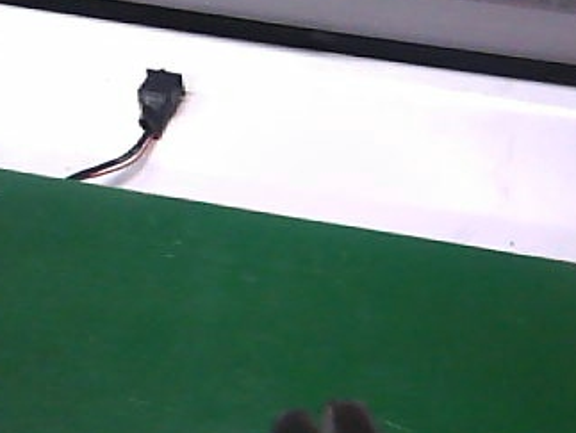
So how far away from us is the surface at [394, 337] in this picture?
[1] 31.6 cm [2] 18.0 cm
1
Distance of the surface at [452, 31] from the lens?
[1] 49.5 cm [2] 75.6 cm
1
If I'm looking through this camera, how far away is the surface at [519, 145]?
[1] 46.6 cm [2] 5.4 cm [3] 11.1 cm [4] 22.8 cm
1
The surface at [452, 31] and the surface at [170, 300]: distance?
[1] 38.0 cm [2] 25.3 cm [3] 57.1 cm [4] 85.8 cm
2
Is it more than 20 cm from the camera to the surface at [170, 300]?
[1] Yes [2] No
1
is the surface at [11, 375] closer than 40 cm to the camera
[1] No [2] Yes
2
